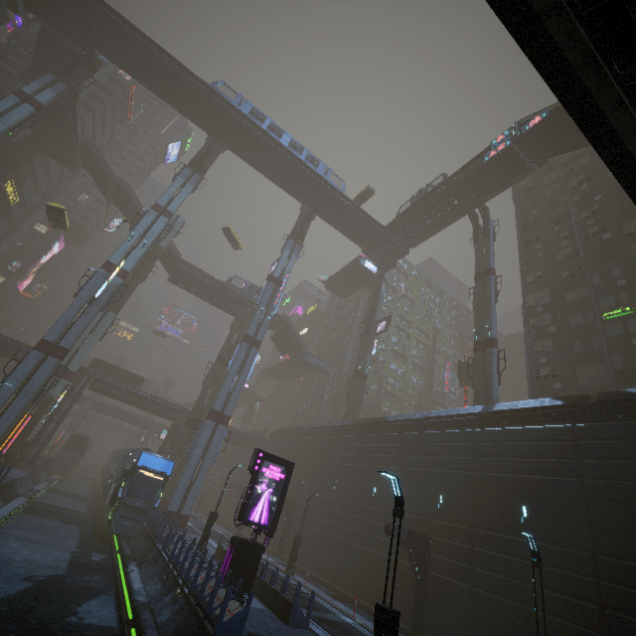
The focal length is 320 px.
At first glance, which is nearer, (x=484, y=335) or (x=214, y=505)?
(x=484, y=335)

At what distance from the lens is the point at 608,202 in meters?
34.4

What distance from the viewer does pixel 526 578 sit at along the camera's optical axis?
1597 centimetres

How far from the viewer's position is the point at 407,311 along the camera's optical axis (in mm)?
72562

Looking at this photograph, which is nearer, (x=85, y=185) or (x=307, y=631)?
(x=307, y=631)

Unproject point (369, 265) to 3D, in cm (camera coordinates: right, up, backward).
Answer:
(867, 884, -5388)

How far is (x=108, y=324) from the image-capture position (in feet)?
128

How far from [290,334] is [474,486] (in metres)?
37.9

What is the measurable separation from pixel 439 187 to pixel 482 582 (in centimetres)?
3876

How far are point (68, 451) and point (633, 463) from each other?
2324 inches

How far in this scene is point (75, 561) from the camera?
16156 mm

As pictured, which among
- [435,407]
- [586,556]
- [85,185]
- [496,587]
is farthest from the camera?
[85,185]

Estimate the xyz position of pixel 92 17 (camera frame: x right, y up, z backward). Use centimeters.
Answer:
(-2398, 3202, -3388)

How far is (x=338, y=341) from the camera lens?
70.1 m

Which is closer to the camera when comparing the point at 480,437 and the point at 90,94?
the point at 480,437

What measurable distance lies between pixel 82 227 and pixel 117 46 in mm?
50360

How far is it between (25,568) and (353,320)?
191 ft

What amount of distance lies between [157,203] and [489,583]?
4291cm

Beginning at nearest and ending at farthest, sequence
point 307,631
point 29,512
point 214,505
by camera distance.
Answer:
point 307,631, point 29,512, point 214,505

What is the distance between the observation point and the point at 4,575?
1240 centimetres

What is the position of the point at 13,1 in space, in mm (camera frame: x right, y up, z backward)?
(-33194, 34494, -34656)

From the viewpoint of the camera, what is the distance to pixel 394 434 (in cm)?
2811

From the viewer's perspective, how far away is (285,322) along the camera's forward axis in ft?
179
